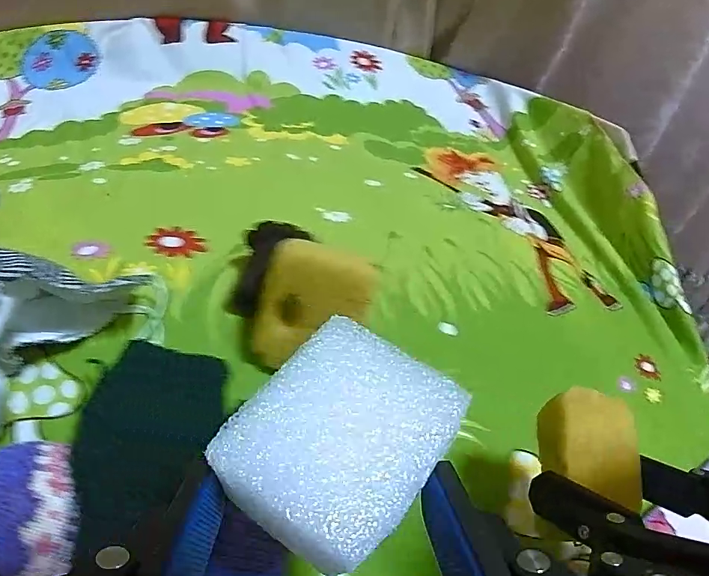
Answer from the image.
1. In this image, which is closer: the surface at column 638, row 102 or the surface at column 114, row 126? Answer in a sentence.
The nearer one is the surface at column 114, row 126.
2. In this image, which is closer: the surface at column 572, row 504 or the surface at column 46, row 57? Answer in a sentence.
The nearer one is the surface at column 572, row 504.
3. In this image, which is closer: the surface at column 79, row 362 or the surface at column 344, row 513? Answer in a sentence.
The nearer one is the surface at column 344, row 513.
